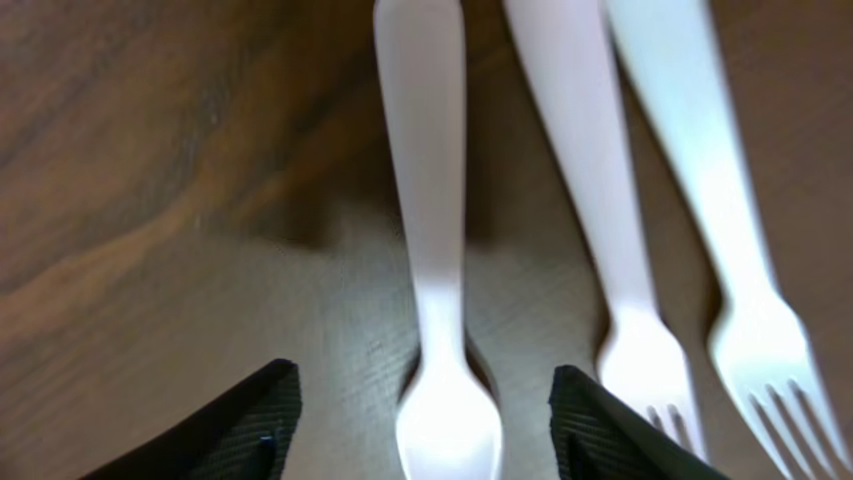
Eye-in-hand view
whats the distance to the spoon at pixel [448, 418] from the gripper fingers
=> About 4.9 centimeters from the spoon at pixel [448, 418].
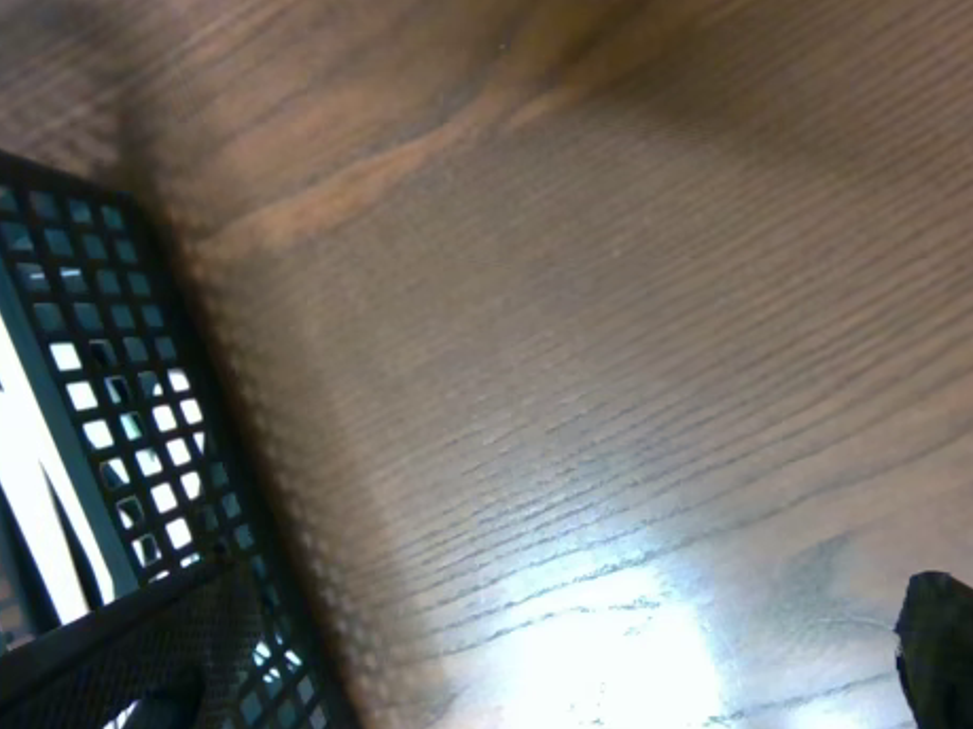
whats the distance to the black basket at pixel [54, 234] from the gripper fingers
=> About 21.4 centimeters from the black basket at pixel [54, 234].
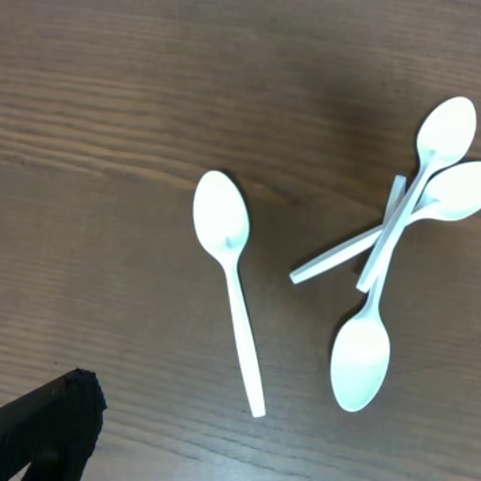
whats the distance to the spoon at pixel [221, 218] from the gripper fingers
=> About 22.0 centimeters from the spoon at pixel [221, 218].
